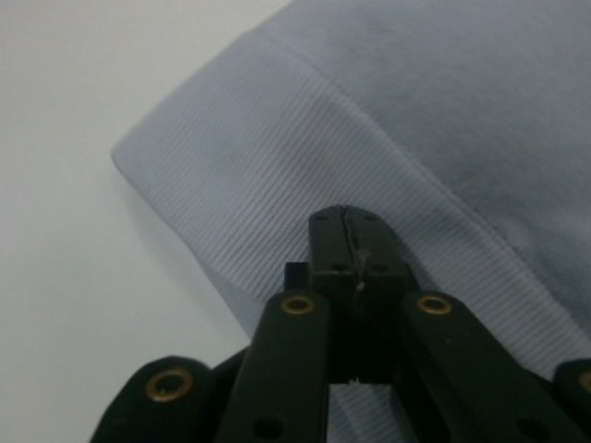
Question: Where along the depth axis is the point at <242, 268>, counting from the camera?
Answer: approximately 9.9 cm

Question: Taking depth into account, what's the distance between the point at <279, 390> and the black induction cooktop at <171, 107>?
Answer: no black induction cooktop visible

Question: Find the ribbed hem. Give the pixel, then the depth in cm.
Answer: <281, 185>, 10.3 cm

